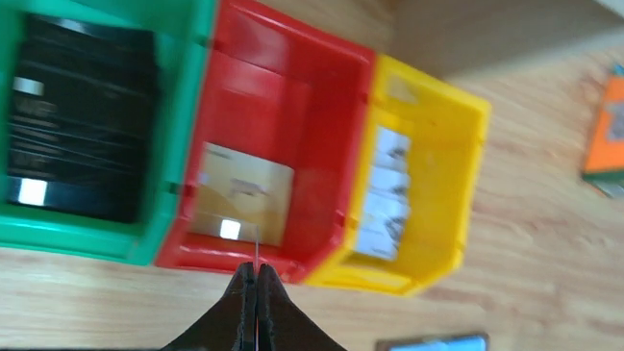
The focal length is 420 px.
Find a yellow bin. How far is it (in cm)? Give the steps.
Location: (421, 108)
Edge pixels: (376, 290), (445, 83)
Apparent size = sqrt((445 - 376)^2 + (290 - 83)^2) = 218 px
Real size: about 17.8 cm
Distance = focal length * real size / apparent size = 420 * 17.8 / 218 = 34.3 cm
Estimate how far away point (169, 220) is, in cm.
25.0
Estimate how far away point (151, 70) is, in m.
0.300
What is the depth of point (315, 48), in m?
0.282
